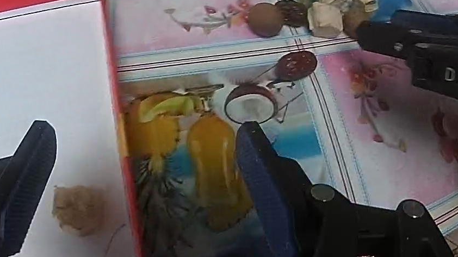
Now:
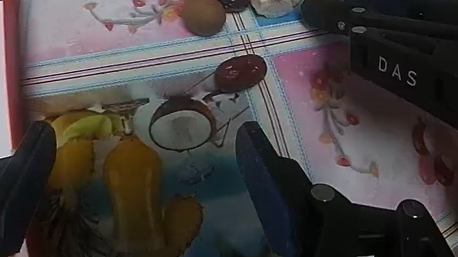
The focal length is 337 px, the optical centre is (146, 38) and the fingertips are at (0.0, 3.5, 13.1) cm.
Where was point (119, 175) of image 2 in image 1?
[200, 143]
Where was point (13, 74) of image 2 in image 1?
[111, 61]
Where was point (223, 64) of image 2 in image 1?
[282, 59]
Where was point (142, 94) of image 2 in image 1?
[217, 80]
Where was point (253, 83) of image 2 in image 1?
[306, 75]
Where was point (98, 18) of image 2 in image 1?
[177, 21]
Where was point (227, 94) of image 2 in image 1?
[285, 83]
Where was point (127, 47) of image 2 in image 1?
[202, 44]
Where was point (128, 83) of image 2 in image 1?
[205, 72]
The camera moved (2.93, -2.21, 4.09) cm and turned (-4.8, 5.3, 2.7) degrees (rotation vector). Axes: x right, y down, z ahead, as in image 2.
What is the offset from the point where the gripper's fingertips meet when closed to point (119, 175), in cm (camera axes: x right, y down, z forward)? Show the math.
Match in image 1: (200, 143)
Lens distortion: small
Corrected for the turn = (200, 143) rotated by (4.8, -5.3, -2.7) degrees = (172, 110)
Parallax in y = 110 - 175 = -65 px
Pixels from centre = 110 - 38 = 72 px
Depth = (focal length · move down - pixels from centre · move ahead) / parallax = (337 · (-2.21) - 72 · 4.09) / (-65) = (-744.77 - 294.48) / (-65) = -1039.25 / (-65) = 16.0 cm
Right of the camera ≈ -1.3 cm
Down from the camera ≈ 6.9 cm
From the fingertips = (right, down, depth) - fingertips = (-1.3, 6.9, 16.0) - (0.0, 3.5, 13.1) = (-1.3, 3.4, 2.9) cm
Would closing now pinch that exact spot? no
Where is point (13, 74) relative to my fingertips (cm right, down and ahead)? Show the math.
Match in image 1: (111, 61)
Lens distortion: too large to triangulate
Estimated depth ≈ 16.7 cm
Right of the camera ≈ -7.0 cm
Down from the camera ≈ 1.9 cm
From the fingertips = (right, down, depth) - fingertips = (-7.0, 1.9, 16.7) - (0.0, 3.5, 13.1) = (-7.0, -1.6, 3.6) cm
Would closing now pinch that exact spot? no
